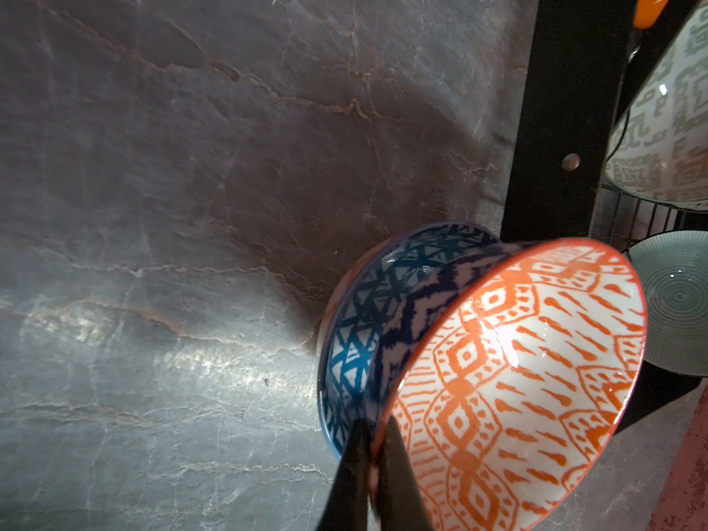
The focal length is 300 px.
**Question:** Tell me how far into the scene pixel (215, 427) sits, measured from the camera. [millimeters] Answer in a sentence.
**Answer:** The picture puts pixel (215, 427) at a depth of 155 mm.

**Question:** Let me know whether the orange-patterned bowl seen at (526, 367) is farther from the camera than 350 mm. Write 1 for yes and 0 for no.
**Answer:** 0

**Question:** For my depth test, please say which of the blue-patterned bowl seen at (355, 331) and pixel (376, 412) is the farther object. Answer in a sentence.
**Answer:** Comparing the blue-patterned bowl seen at (355, 331) with pixel (376, 412), the object at greater depth is the blue-patterned bowl seen at (355, 331).

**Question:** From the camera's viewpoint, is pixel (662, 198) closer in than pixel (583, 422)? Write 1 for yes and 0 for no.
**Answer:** 0

